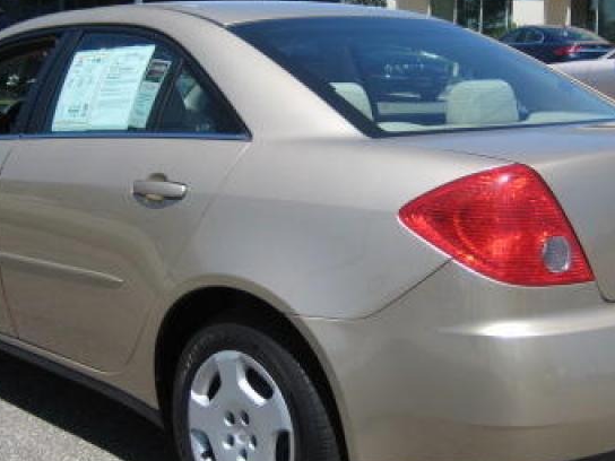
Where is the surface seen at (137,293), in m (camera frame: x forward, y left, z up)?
(3.60, 0.54, -0.20)

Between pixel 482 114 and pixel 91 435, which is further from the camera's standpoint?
pixel 91 435

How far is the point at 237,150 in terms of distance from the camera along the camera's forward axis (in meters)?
3.38

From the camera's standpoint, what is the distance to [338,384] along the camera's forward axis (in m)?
2.99

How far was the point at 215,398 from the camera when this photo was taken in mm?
3384

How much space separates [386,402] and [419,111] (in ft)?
3.64

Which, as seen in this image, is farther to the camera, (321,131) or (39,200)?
(39,200)

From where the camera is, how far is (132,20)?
4.00m

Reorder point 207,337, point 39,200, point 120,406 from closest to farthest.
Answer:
point 207,337, point 39,200, point 120,406

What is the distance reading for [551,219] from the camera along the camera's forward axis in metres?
2.85

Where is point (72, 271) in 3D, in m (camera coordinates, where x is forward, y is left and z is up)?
(3.88, 0.81, -0.14)

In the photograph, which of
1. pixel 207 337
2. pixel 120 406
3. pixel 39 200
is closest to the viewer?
pixel 207 337

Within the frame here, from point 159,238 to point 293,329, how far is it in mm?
608

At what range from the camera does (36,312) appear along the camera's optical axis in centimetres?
411

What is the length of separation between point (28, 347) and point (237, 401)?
1260mm

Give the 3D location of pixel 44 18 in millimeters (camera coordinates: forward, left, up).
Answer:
(4455, 1039, 837)

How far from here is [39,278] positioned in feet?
13.3

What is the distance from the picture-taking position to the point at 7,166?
4.24 m

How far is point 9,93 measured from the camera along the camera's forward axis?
4668 mm

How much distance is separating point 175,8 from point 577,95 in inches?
58.8

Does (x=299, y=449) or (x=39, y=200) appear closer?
(x=299, y=449)

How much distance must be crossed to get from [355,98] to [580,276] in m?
1.00

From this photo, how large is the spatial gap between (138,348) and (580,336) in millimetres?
1496
